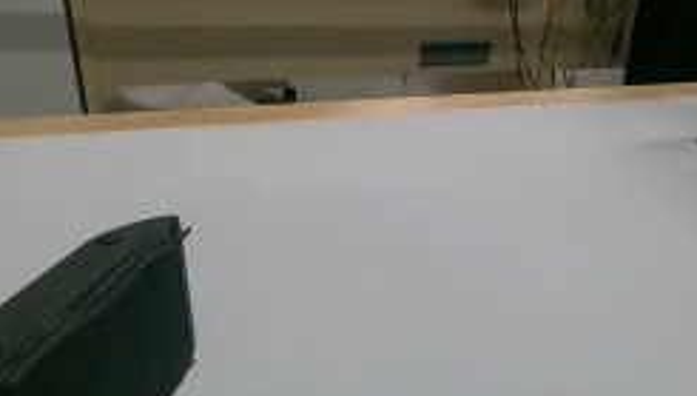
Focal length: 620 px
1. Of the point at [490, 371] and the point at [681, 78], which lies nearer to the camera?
The point at [490, 371] is closest.
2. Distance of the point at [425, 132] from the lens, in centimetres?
Its depth is about 46.1 centimetres.
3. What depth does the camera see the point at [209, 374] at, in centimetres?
Looks like 23.4 centimetres.
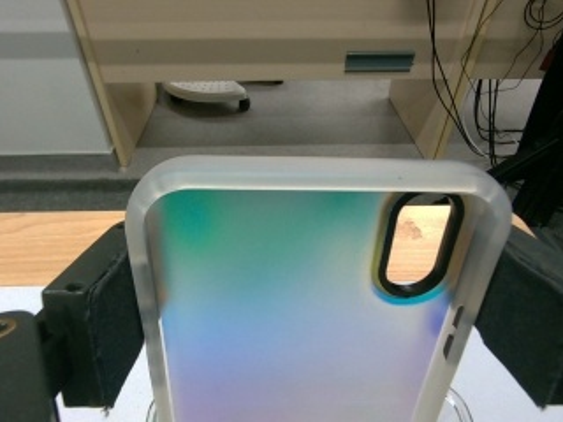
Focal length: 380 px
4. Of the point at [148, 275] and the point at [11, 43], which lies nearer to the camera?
The point at [148, 275] is closest.
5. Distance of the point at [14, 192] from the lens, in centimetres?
Its depth is about 132.5 centimetres.
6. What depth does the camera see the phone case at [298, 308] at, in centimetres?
Looks like 8.0 centimetres.
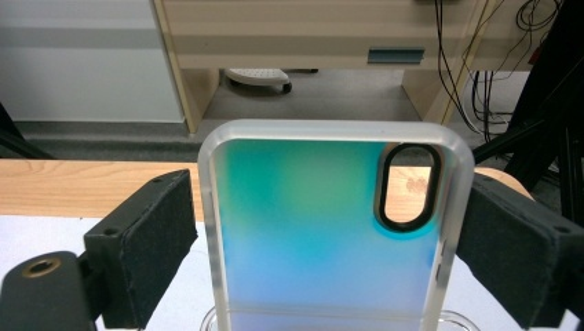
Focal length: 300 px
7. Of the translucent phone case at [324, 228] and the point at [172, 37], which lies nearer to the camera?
The translucent phone case at [324, 228] is closest.
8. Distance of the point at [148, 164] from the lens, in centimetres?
Its depth is about 32.5 centimetres.
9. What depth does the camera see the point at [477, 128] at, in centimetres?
Looks like 142.9 centimetres.
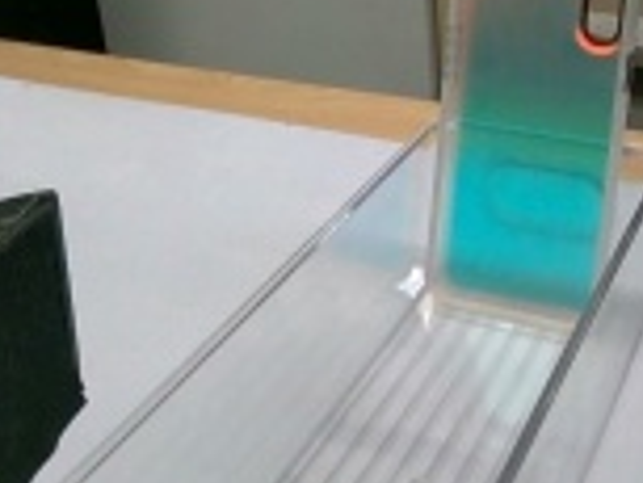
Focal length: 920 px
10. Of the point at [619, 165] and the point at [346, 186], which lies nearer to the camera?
The point at [619, 165] is closest.
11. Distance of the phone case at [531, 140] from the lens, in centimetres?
Its depth is about 35.4 centimetres.
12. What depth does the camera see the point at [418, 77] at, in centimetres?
Looks like 172.1 centimetres.
